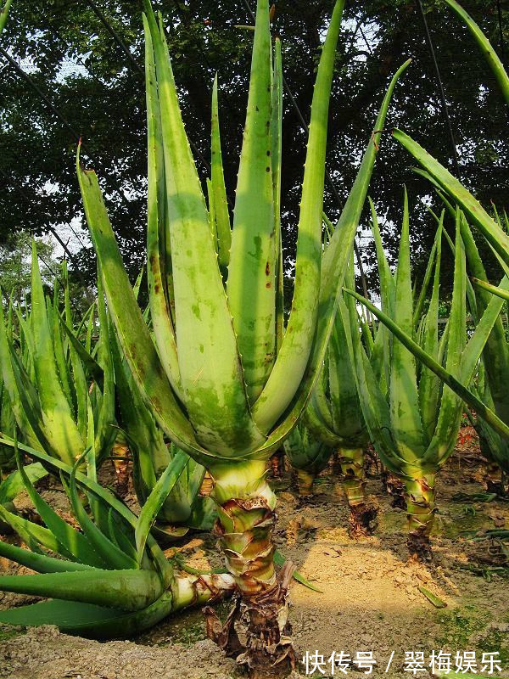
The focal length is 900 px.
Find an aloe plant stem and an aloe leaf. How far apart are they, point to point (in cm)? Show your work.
Aloe plant stem: at (250, 566), depth ≈ 110.8 cm
Aloe leaf: at (199, 287), depth ≈ 107.0 cm
Offset across the image ≈ 34.6 cm
Depth offset = 110.8 - 107.0 = 3.8 cm
Straight-line distance = √(offset across the image² + depth offset²) = √(34.6² + 3.8²) = 34.8 cm
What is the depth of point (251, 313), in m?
1.109
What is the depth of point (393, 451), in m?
1.505
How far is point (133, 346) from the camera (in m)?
1.137
